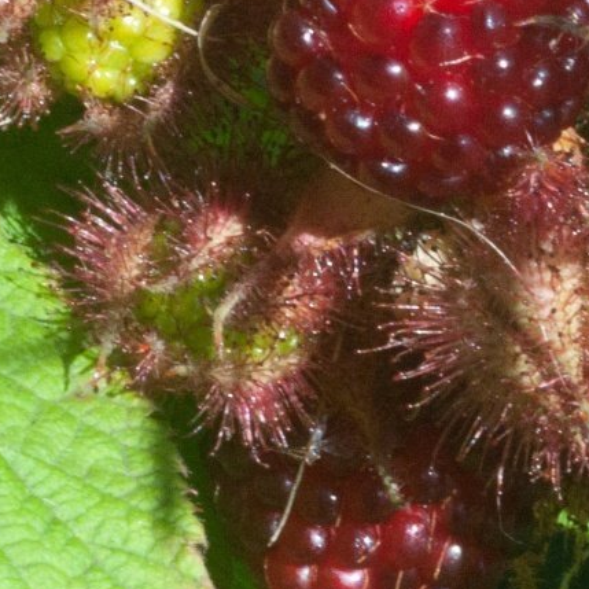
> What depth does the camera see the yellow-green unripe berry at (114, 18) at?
117 mm
